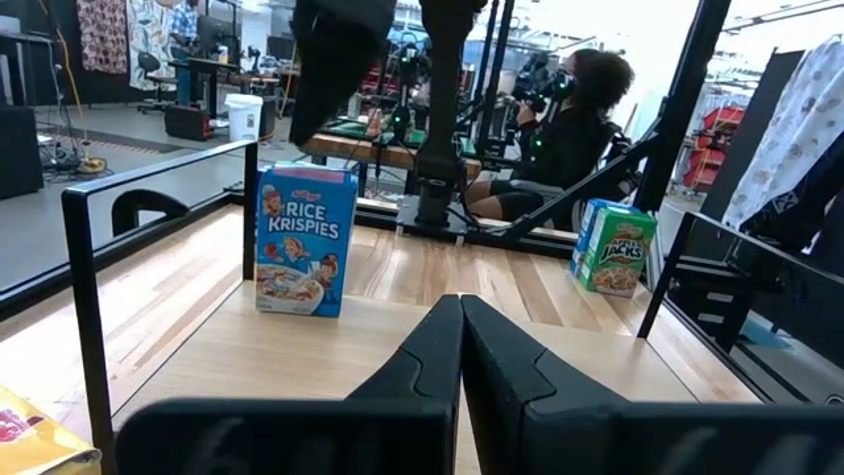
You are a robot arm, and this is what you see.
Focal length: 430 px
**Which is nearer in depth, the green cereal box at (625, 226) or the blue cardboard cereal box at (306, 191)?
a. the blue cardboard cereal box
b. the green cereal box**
a

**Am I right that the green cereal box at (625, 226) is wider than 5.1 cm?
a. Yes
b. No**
a

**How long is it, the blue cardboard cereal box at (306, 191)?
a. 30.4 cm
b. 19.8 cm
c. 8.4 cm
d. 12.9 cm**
d

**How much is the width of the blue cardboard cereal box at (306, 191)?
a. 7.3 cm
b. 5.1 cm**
a

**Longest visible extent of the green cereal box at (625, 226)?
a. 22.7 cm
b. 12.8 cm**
b

